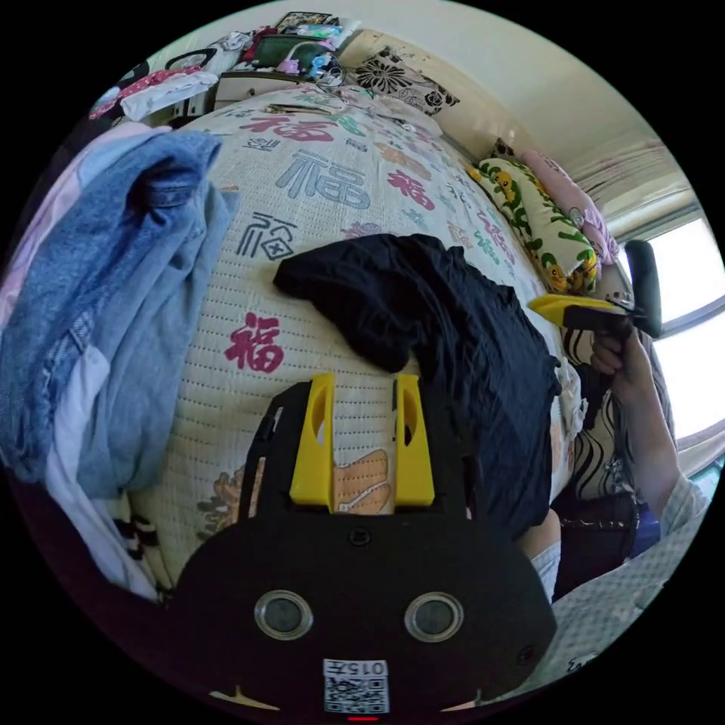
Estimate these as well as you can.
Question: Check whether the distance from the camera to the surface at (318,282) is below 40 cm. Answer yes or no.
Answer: yes

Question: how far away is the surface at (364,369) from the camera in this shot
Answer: It's about 22.2 cm away.

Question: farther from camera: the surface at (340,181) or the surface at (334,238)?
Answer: It would be the surface at (340,181).

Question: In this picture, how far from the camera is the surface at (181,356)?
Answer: It's 12.7 cm away.

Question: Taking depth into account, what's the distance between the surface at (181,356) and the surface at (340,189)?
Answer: Roughly 33.3 cm.

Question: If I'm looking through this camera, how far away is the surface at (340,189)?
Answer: Roughly 26.9 cm from the viewpoint.

